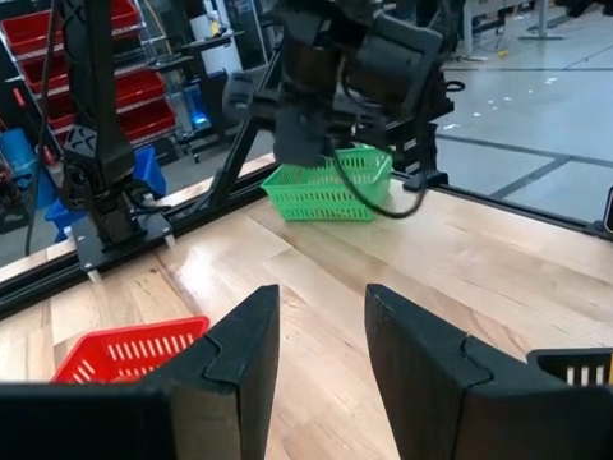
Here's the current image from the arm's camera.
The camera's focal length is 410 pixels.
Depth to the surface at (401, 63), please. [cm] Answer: 34.0
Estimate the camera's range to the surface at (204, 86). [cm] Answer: 341.3
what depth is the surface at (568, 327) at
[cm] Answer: 30.6
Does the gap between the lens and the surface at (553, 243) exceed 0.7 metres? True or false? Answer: false
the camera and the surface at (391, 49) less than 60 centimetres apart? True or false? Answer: true
